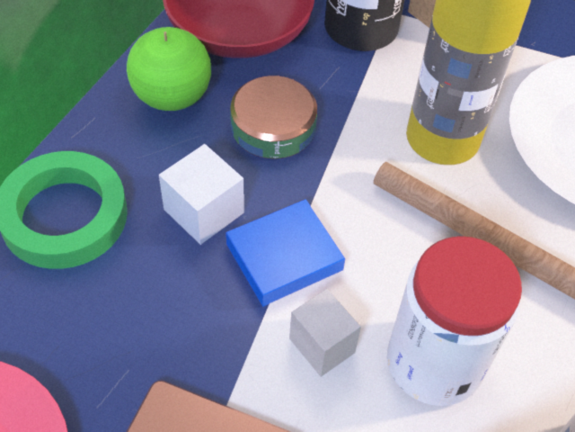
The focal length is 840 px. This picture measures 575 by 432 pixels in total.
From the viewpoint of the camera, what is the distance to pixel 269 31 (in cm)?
91.8

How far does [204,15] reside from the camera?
0.93 m

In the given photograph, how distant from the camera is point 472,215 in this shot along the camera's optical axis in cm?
75.8

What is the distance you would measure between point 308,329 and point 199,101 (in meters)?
0.31

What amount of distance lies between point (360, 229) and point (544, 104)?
0.25m

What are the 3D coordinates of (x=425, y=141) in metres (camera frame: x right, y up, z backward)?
(0.134, 0.072, -0.809)

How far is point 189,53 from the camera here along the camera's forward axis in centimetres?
80.1

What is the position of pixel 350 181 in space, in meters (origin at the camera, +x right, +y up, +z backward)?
(0.061, 0.033, -0.808)

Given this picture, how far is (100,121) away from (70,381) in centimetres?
27.8

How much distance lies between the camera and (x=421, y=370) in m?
0.64

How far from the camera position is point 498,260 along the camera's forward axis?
600mm

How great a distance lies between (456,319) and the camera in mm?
572

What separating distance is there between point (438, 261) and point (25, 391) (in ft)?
1.10

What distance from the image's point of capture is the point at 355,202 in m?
0.79

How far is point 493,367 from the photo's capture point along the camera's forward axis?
0.70 m

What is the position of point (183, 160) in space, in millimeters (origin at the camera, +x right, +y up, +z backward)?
(-93, 49, -749)

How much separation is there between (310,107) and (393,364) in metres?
0.27
